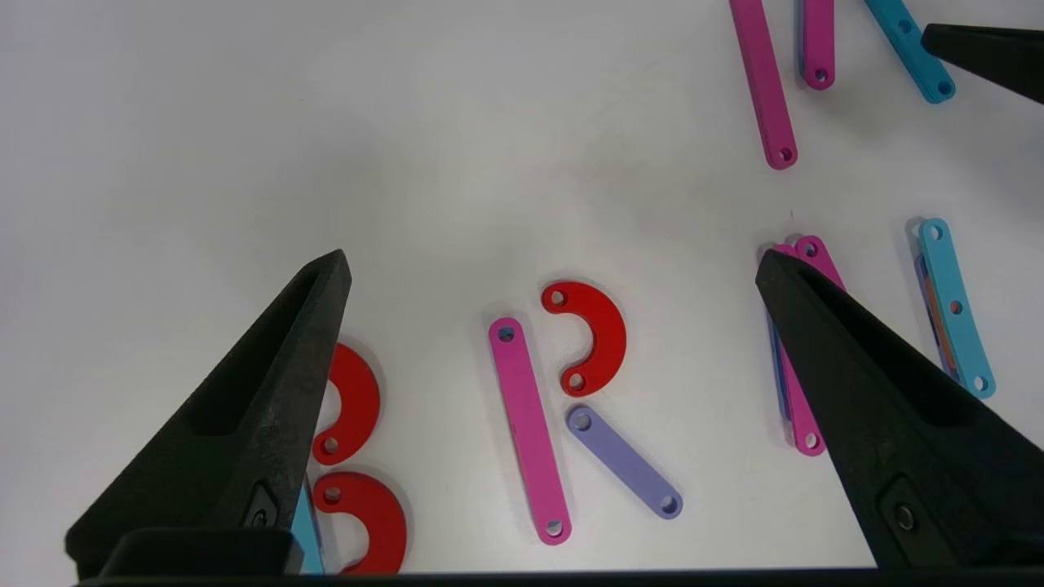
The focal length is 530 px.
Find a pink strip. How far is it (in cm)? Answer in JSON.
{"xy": [519, 392], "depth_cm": 30.1}
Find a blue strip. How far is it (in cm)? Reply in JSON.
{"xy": [900, 29], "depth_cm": 36.2}
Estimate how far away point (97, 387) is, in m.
0.286
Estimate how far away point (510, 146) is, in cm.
32.6
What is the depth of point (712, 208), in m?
0.336
